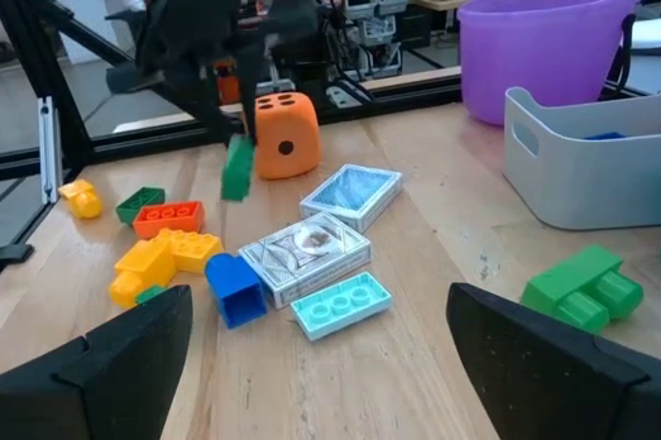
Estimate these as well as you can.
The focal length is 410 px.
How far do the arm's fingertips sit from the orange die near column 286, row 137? 35.6 cm
